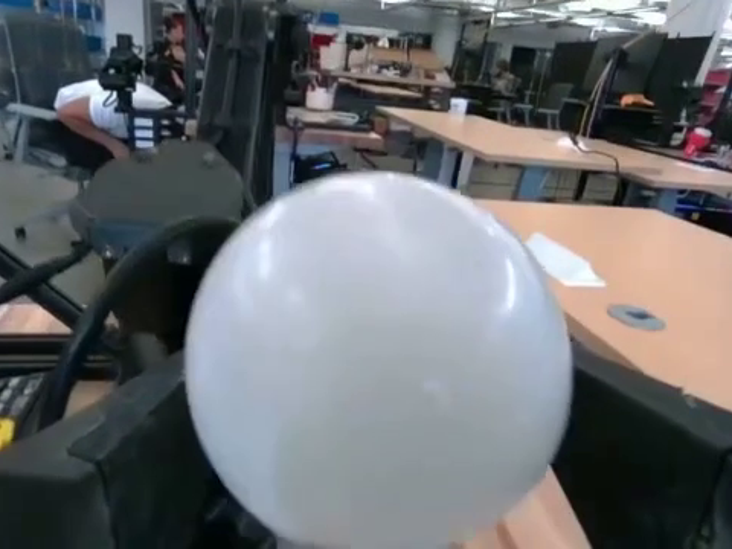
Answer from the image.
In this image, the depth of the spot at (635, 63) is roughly 343.4 centimetres.
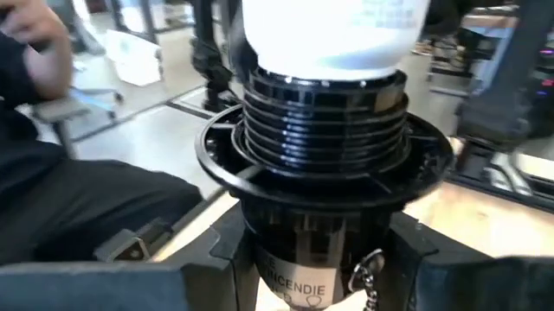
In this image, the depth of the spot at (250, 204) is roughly 6.6 centimetres.
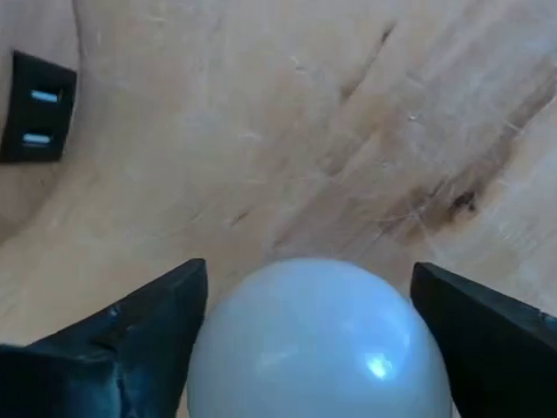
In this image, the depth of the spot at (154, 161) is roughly 11.7 centimetres.
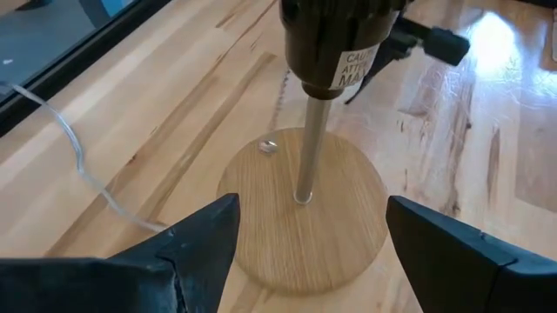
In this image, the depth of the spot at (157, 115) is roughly 32.2 centimetres.
